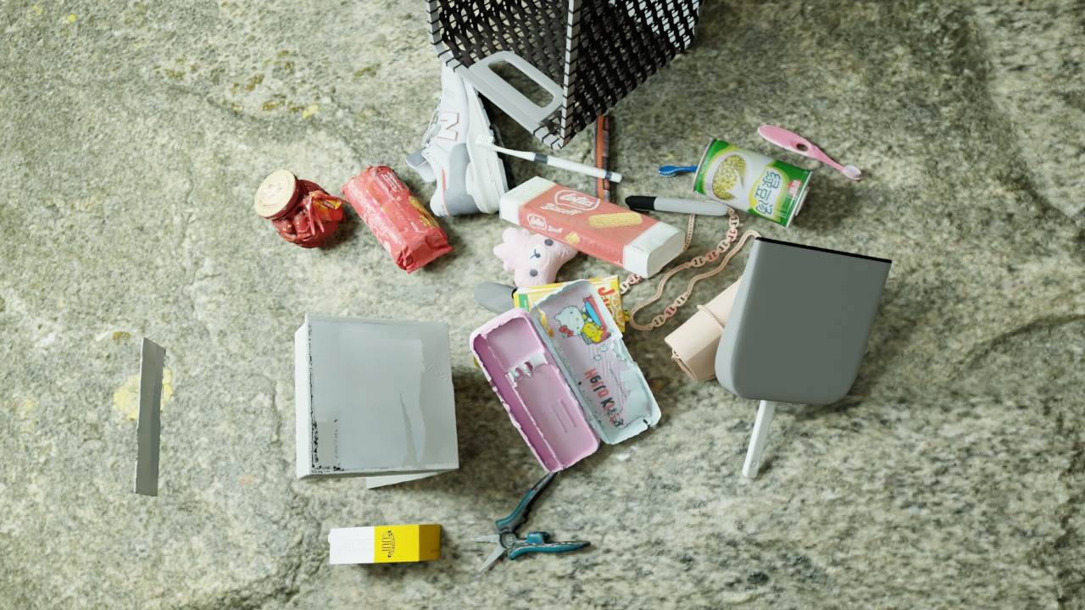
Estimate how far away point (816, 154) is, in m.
0.901
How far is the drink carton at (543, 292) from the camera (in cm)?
87.0
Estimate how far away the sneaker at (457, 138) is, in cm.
102.2
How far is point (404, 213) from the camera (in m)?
0.984
